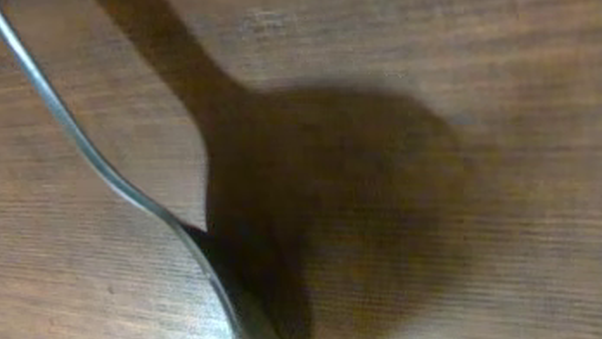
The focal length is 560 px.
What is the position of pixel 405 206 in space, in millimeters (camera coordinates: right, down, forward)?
(15, 5, 80)

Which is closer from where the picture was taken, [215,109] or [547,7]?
[547,7]

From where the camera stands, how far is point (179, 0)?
0.085 metres

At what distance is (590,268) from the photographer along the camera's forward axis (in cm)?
7.2

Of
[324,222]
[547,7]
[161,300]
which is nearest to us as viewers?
[547,7]

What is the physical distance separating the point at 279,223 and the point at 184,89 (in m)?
0.026

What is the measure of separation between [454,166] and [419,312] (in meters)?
0.025

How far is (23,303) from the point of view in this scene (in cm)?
14.1

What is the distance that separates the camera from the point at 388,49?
2.87 inches

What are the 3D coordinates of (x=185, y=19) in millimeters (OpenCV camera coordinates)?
(-17, -22, 85)

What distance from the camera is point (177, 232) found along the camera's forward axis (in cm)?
9.9

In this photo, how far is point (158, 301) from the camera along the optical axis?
4.54 inches

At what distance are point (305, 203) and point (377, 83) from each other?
0.075ft

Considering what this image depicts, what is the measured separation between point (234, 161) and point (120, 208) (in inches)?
1.23

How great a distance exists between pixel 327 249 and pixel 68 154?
56 millimetres

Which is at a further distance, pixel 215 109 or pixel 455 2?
pixel 215 109

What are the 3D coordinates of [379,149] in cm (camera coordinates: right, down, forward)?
(1.1, -0.3, 7.9)

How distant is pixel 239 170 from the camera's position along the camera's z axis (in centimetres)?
9.1

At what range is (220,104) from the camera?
88 millimetres

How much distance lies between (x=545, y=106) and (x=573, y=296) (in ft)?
0.087

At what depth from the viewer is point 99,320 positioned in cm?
12.8

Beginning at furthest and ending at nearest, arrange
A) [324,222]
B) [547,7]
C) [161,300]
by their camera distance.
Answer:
1. [161,300]
2. [324,222]
3. [547,7]

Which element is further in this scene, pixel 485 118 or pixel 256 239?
pixel 256 239
